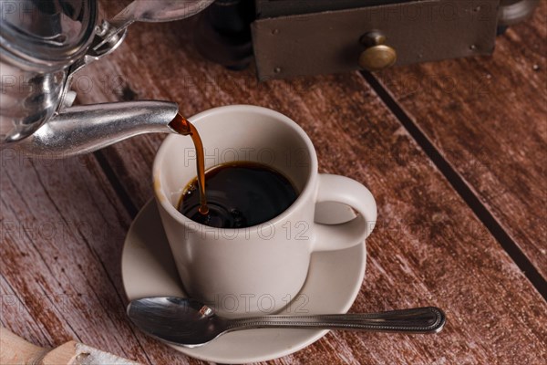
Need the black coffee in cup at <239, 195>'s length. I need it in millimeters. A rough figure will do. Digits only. 54
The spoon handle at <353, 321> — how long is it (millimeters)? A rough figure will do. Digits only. 96
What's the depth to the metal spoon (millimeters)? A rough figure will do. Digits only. 520
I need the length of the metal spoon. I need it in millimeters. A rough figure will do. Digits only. 139
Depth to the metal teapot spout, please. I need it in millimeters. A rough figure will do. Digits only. 467
